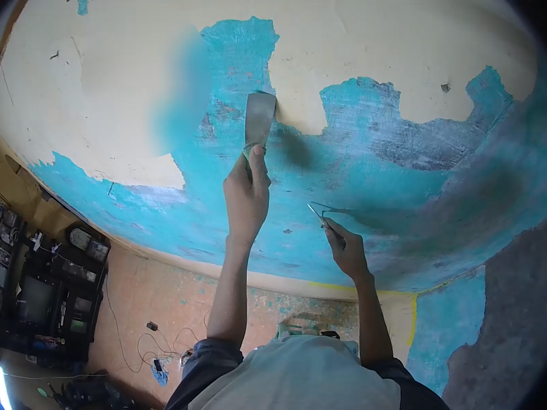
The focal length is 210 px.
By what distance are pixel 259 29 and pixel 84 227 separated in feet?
10.455

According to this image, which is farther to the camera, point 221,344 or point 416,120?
point 221,344

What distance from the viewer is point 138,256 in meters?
2.235

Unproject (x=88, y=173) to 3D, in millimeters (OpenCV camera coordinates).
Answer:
(-723, -133, 580)

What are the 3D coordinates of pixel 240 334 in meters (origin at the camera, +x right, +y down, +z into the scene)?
(-0.062, 0.252, 0.351)

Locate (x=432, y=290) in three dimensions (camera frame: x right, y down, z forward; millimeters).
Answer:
(1080, 552, 1019)

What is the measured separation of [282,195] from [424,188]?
328 millimetres

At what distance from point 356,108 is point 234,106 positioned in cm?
18.3

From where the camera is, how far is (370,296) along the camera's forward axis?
16.32 inches

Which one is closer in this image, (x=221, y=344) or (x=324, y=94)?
(x=324, y=94)

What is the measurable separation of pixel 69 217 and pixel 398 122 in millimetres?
3088

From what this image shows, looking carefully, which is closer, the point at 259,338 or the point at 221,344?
the point at 221,344

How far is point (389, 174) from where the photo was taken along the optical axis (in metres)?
0.358

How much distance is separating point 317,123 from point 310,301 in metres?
1.987

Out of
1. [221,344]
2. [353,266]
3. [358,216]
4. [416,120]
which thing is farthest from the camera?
[358,216]

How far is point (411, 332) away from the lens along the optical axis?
110.6 centimetres

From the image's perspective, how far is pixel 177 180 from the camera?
0.527 meters

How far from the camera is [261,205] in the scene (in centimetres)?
29.6

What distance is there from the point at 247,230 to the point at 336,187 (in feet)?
0.741

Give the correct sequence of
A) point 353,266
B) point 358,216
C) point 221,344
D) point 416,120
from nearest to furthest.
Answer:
1. point 416,120
2. point 221,344
3. point 353,266
4. point 358,216

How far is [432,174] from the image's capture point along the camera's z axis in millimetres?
319

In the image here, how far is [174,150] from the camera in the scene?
1.386 ft

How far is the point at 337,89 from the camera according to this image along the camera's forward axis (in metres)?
0.243
